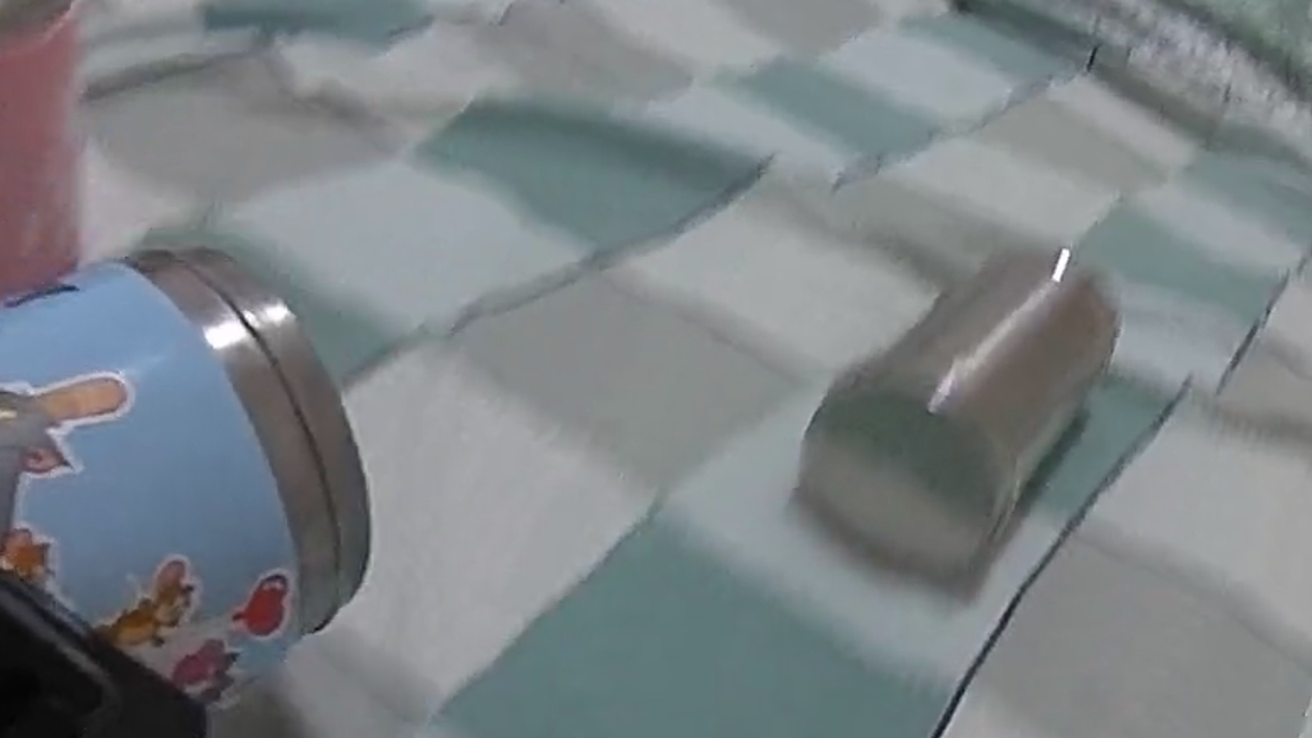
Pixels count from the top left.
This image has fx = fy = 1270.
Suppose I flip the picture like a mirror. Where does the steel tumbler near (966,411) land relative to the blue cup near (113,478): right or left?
left

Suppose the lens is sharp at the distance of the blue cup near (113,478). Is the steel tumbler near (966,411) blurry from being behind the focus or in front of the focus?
behind the focus

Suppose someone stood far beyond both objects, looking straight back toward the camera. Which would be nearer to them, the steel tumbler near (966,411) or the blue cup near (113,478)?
the steel tumbler

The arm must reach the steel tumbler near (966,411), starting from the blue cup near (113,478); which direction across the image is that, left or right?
right

